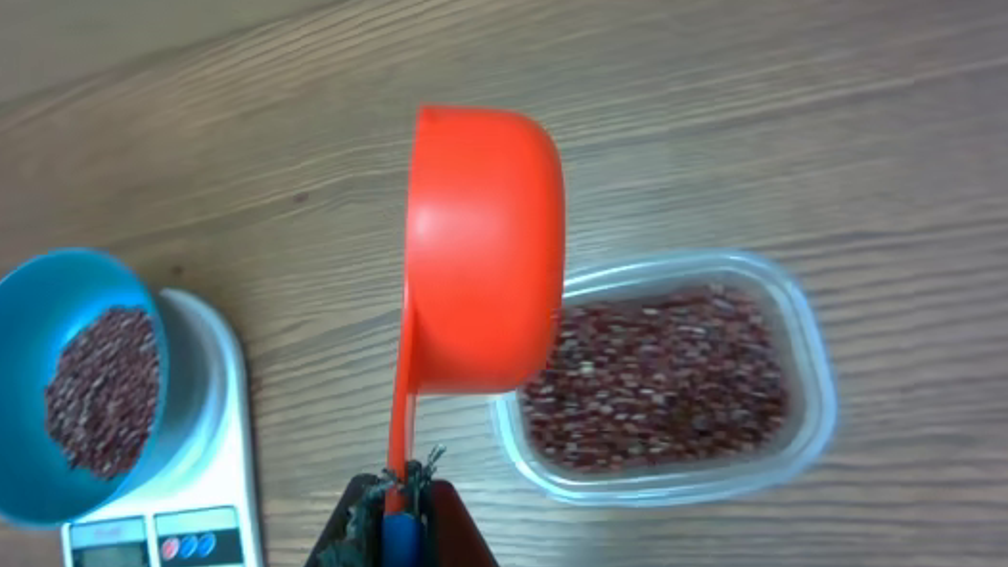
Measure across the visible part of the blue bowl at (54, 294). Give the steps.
Actual span ~ 16.6 cm
Edges: (46, 255), (69, 520)
Span in the image = sqrt((69 - 46)**2 + (520 - 255)**2) = 266 px
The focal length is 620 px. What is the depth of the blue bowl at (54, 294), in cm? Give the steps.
Distance = focal length * actual span / span in the image = 620 * 16.6 / 266 = 38.7 cm
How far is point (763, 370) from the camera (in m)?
0.325
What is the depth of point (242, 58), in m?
0.513
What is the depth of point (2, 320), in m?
0.413
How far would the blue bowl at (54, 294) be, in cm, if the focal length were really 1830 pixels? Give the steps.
Distance = focal length * actual span / span in the image = 1830 * 16.6 / 266 = 114.2 cm
